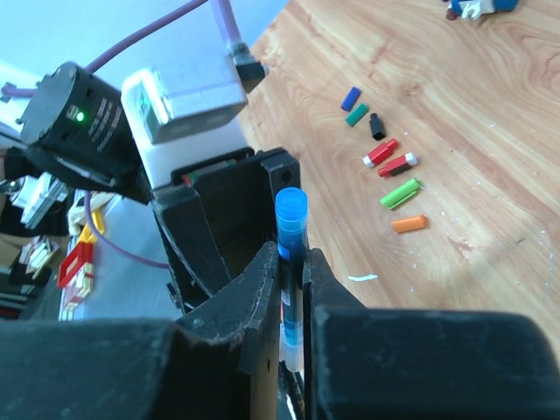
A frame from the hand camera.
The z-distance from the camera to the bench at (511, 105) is 32.2 cm.
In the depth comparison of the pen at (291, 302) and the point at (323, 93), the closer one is the pen at (291, 302).
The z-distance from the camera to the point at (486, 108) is 33.8 cm.
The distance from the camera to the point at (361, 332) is 3.3 cm.
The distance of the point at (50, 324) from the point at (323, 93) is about 52.4 cm.
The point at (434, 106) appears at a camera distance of 38.1 cm.
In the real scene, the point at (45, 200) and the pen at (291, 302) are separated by 148.7 cm, point to point.
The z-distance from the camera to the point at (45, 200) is 137.6 cm.
